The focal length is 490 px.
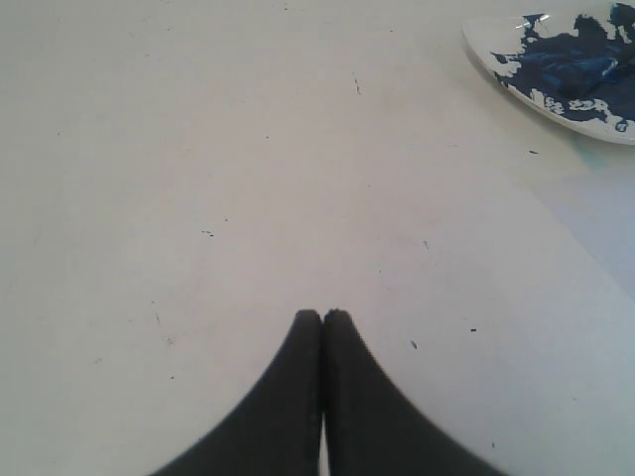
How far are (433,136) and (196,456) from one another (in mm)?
380

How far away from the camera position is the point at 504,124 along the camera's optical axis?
16.93 inches

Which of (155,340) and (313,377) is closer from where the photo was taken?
(313,377)

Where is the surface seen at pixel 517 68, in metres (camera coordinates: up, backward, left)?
(0.147, -0.493, -0.201)

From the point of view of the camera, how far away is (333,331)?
0.338 ft

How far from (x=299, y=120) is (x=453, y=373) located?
24.9 centimetres

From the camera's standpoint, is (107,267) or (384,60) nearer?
(107,267)

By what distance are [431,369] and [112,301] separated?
6.98 inches

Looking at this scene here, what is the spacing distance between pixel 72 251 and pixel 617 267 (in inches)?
13.34

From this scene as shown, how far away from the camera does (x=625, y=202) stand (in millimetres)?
358

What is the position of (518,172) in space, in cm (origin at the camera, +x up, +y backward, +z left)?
(3.4, -38.0, -15.7)

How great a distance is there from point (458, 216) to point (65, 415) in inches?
10.19

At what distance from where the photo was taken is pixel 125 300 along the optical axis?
276 millimetres

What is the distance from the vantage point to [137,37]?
521 millimetres

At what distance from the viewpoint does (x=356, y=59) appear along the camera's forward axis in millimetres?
507

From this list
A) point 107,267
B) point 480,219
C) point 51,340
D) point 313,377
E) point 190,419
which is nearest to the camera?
point 313,377

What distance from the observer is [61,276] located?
28.8 centimetres

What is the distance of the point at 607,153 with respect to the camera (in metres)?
0.405

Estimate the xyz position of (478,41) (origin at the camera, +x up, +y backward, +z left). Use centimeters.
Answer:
(18.0, -50.7, -16.8)

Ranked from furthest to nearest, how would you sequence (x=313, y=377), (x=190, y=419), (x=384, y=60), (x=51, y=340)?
1. (x=384, y=60)
2. (x=51, y=340)
3. (x=190, y=419)
4. (x=313, y=377)

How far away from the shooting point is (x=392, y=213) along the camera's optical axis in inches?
13.38

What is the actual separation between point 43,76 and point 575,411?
487 millimetres

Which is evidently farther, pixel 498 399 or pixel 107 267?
pixel 107 267
